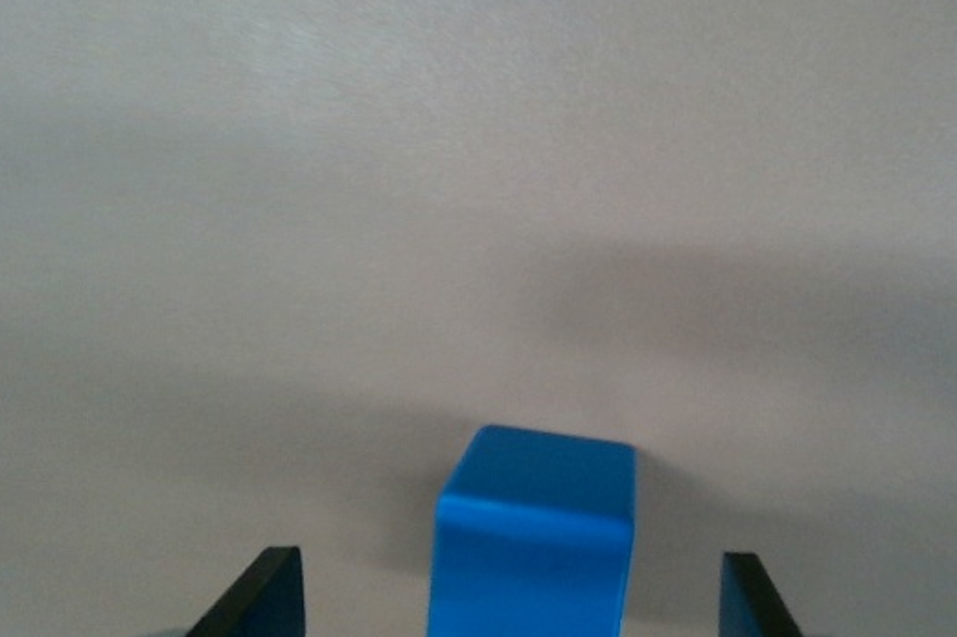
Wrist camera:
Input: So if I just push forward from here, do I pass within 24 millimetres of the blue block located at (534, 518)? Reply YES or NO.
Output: YES
